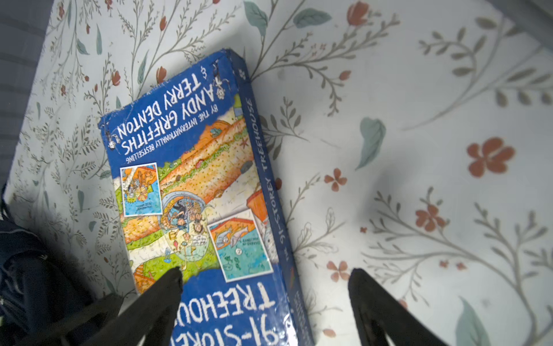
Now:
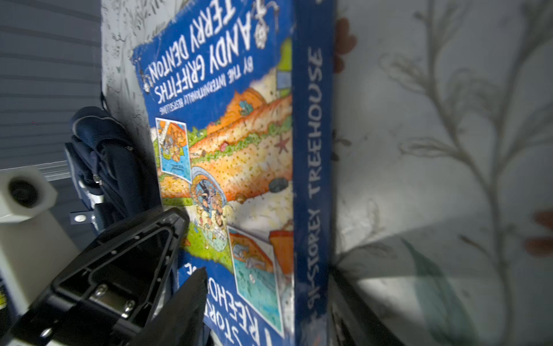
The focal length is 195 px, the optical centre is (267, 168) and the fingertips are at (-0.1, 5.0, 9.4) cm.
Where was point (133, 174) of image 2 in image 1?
[43, 284]
